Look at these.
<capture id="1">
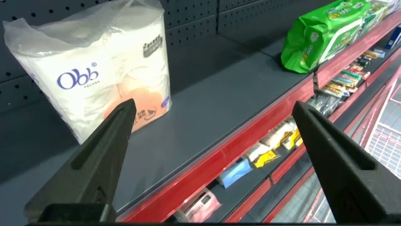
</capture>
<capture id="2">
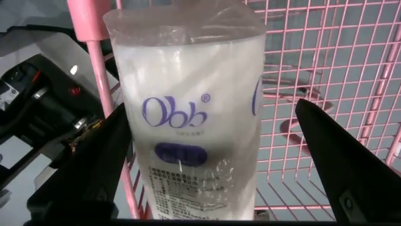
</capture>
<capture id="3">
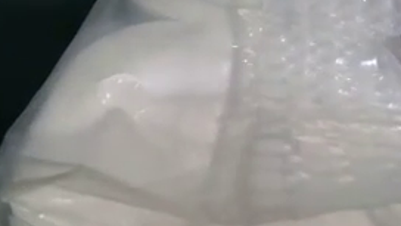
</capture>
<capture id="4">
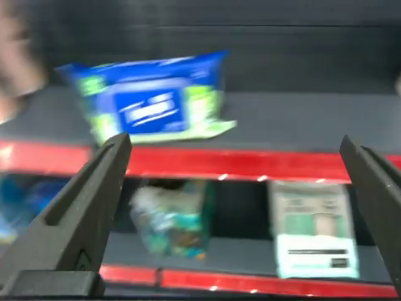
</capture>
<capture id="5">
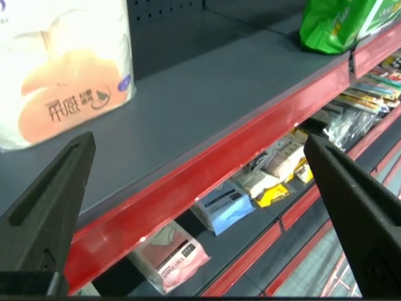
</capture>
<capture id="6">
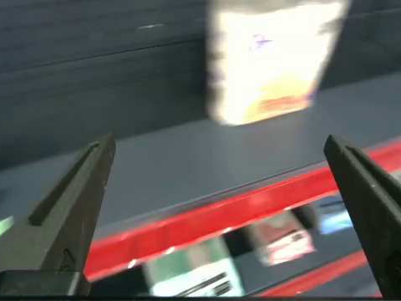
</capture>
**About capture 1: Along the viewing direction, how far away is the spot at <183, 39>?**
It's 56.1 cm away.

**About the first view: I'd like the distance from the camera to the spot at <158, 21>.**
Roughly 26.1 cm.

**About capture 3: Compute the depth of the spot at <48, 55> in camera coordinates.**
The camera is 38.0 cm from the spot at <48, 55>.

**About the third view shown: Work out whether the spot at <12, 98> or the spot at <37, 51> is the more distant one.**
The spot at <37, 51>, it's more distant.

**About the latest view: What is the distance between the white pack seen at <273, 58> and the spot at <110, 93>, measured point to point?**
Somewhere around 29.6 cm.

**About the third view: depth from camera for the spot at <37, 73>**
Looks like 35.6 cm.

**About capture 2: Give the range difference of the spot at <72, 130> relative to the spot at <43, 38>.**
15.6 cm, approximately.

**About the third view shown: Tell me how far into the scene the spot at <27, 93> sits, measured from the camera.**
Estimated at 33.3 cm.

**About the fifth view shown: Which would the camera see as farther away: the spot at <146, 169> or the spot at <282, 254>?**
The spot at <282, 254>.

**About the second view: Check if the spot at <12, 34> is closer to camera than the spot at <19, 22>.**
Yes.

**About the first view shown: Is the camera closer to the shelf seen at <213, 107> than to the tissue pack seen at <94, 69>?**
No.

